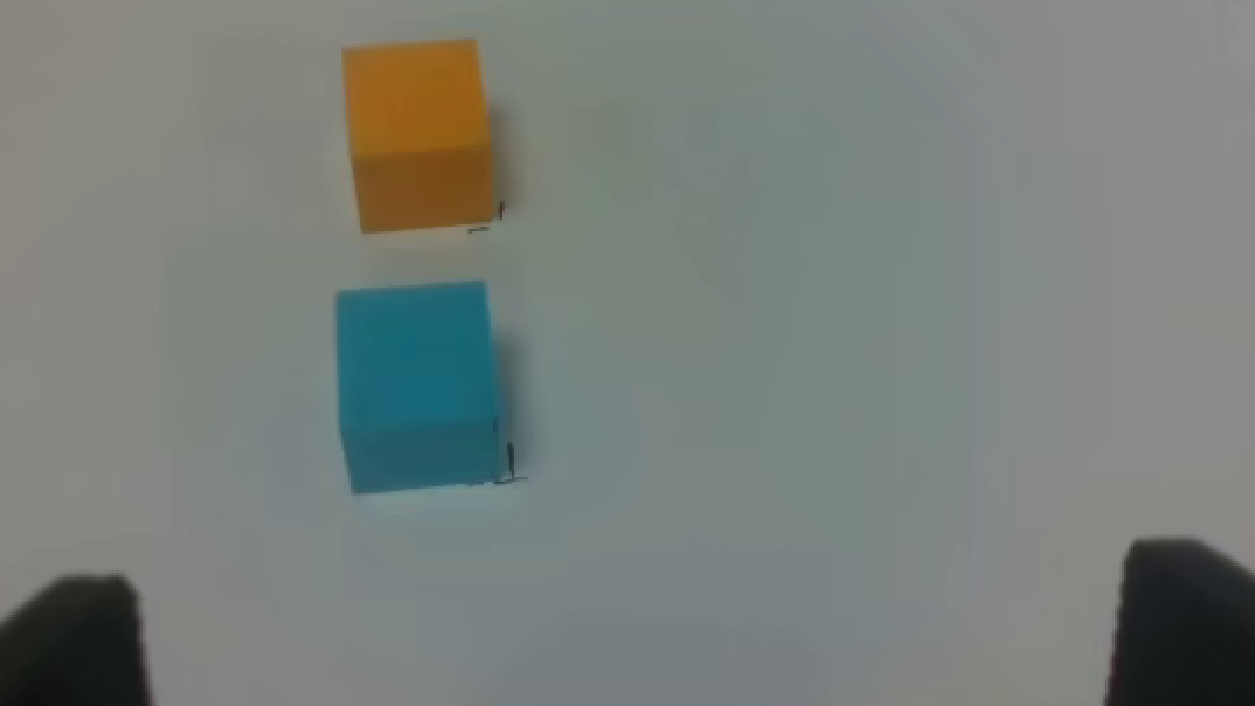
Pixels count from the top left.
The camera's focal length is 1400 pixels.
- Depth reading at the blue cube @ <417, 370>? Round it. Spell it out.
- thirty-six centimetres
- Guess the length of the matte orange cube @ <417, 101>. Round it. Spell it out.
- five centimetres
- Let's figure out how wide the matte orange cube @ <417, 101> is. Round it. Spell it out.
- four centimetres
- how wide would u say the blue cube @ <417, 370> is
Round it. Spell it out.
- four centimetres
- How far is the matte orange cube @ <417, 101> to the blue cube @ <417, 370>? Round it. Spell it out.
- nine centimetres
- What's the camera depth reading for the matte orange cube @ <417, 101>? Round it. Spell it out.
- forty centimetres
